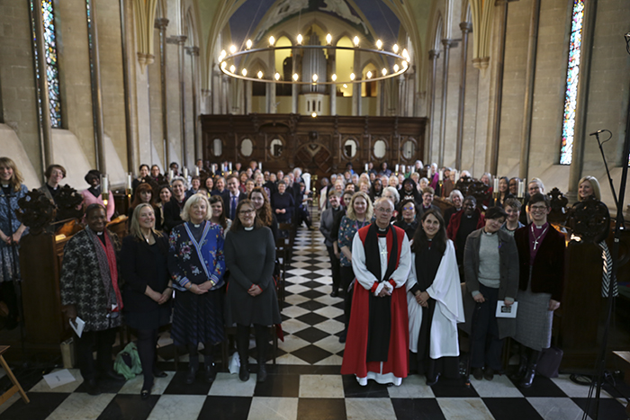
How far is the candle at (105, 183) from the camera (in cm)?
535.2
